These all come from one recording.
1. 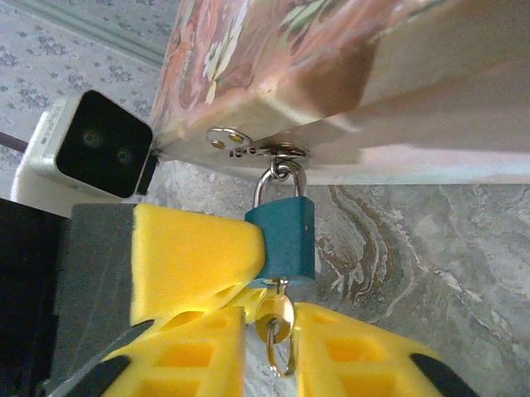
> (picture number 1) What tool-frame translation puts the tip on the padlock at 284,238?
right: 0.2 inches, then up: 0.8 inches, then forward: 0.5 inches
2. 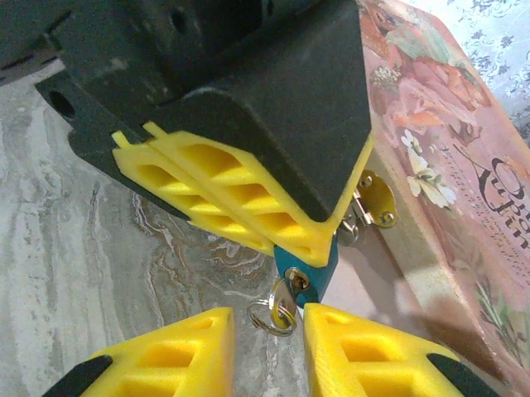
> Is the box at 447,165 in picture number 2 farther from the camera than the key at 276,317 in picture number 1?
yes
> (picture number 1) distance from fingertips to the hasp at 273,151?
2.1 inches
